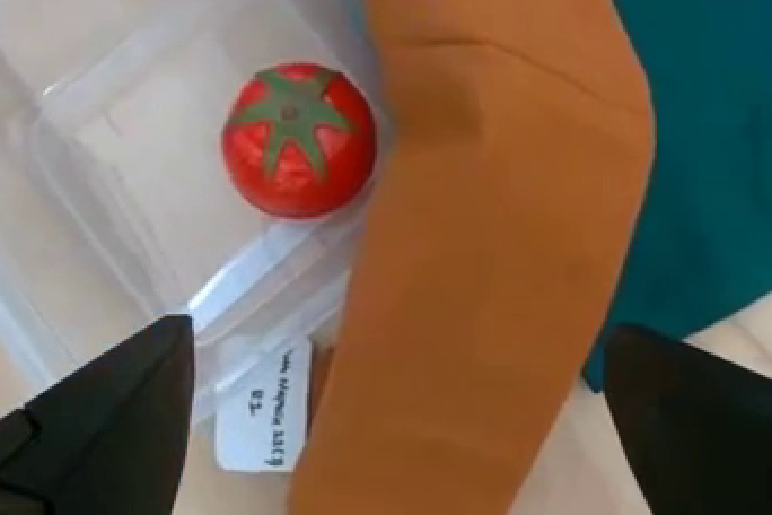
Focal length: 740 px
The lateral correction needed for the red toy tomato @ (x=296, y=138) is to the left.
